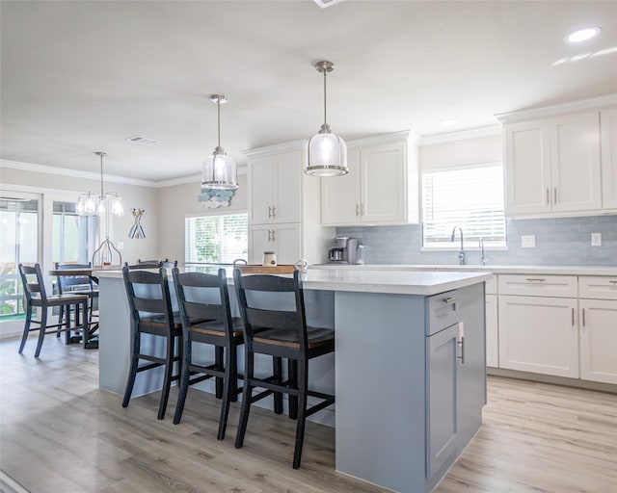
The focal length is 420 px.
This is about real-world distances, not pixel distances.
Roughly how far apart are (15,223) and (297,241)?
392 cm

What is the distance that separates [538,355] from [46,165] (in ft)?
21.1

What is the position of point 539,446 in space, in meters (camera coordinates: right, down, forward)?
(1.27, 1.10, 2.32)

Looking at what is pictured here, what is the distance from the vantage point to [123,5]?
2176 millimetres

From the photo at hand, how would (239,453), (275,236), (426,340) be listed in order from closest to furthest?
1. (426,340)
2. (239,453)
3. (275,236)

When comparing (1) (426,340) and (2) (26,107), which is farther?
(2) (26,107)

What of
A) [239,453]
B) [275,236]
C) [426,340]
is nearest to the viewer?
[426,340]

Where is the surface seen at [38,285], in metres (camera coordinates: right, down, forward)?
(-2.93, 0.42, 4.57)

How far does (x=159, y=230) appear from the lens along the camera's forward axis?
7.61 metres

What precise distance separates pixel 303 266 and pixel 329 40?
1.40 meters

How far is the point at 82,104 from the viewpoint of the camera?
3594 millimetres

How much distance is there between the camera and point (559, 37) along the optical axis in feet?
8.25

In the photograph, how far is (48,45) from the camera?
257 centimetres

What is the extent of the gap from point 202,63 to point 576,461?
3179mm

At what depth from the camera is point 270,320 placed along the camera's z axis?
7.00 feet

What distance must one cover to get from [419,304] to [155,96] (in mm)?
2777

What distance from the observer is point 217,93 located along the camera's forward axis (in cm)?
335

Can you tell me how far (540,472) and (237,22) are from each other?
9.19 ft

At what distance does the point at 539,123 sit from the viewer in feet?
12.4

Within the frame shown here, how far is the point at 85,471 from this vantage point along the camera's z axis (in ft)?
6.72

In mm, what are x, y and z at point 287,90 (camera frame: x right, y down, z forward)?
(-163, -1231, 3316)

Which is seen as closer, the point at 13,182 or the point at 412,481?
the point at 412,481

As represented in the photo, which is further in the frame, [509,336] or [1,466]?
[509,336]
